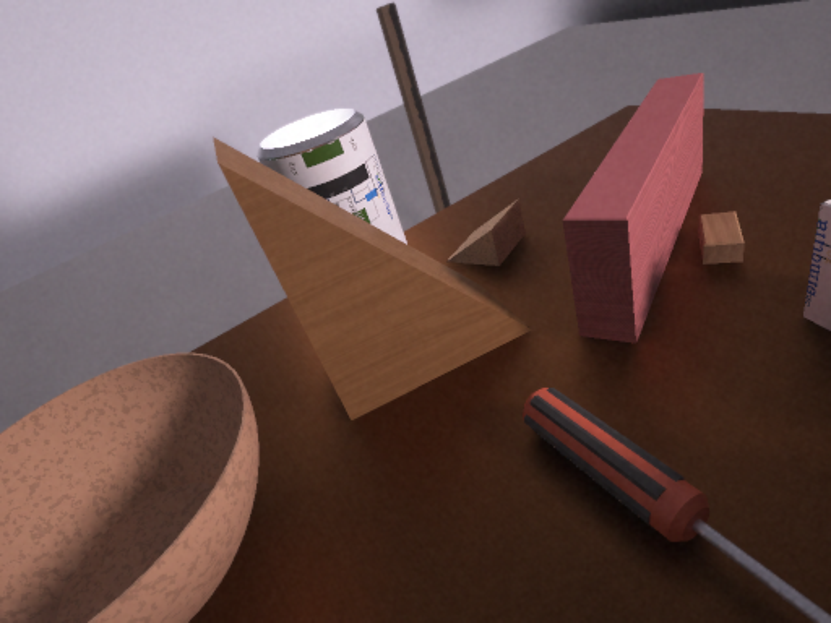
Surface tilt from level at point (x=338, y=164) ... 90 deg
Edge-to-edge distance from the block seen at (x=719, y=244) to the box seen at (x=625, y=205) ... 11 millimeters
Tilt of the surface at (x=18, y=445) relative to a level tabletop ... 79 deg
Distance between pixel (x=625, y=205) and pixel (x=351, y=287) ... 127 millimeters
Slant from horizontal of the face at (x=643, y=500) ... 53 deg
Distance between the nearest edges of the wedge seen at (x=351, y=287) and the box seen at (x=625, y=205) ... 27 millimeters
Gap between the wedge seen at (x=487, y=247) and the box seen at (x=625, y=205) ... 72 millimeters
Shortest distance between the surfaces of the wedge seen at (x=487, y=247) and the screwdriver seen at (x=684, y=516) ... 138 millimeters
